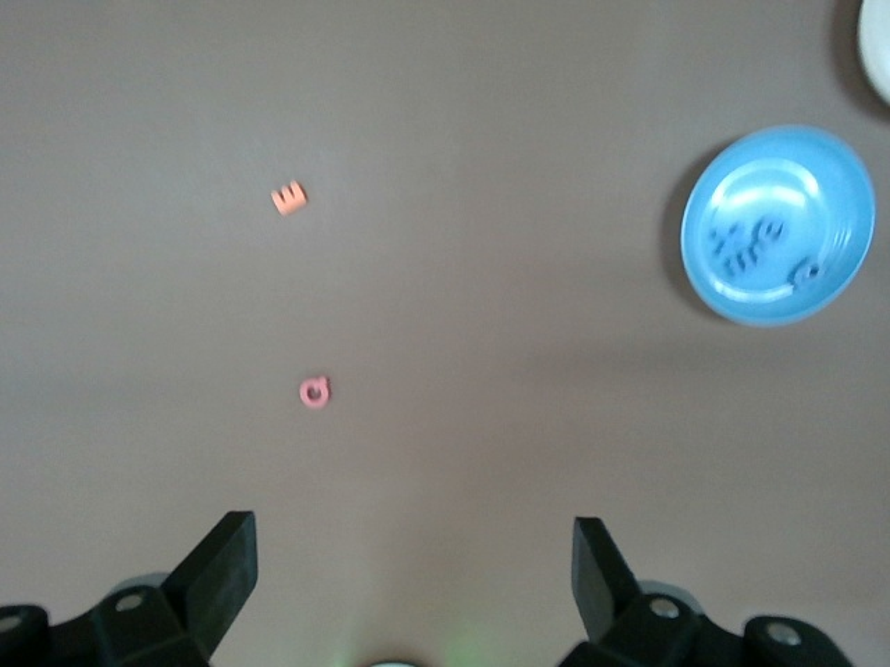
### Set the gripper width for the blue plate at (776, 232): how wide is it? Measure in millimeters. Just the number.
195

